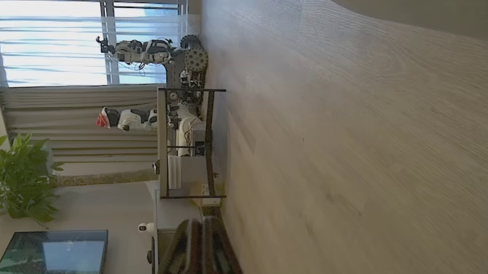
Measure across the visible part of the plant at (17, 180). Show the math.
Physical span ~ 78.0 cm
Endpoints: (14, 217), (22, 135)
Span in the image = sqrt((22 - 14)**2 + (217 - 135)**2) = 82 px
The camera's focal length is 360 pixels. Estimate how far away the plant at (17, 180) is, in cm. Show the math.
Depth = focal length * physical span / span in the image = 360 * 78.0 / 82 = 342.4 cm
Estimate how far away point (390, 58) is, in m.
0.76
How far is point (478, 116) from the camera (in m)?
0.55
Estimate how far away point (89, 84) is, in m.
3.75
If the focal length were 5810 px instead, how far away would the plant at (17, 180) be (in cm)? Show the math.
Depth = focal length * physical span / span in the image = 5810 * 78.0 / 82 = 5526.6 cm
